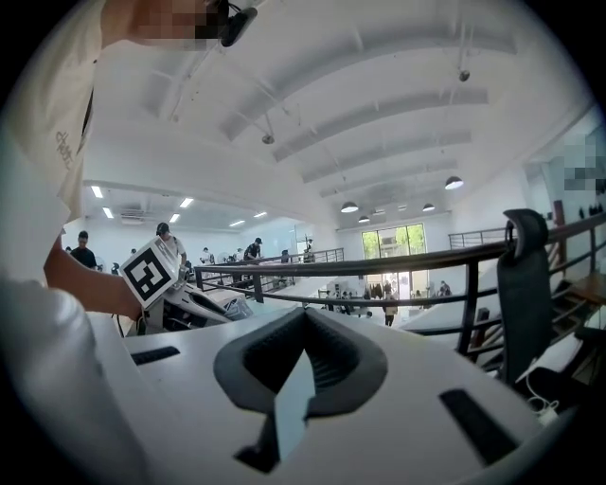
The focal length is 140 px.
Pixel (234, 178) is at a depth of 271 centimetres.
The camera's distance to pixel (238, 114) comes out to 152 centimetres.
The straight-line distance between pixel (234, 178) and pixel (238, 114) is 139 centimetres.
The vector from pixel (344, 117) to pixel (332, 170) has a length of 192 centimetres.
In this image, the depth of pixel (374, 193) is roughly 554 centimetres.
The camera sees pixel (345, 290) at a depth of 673 centimetres.
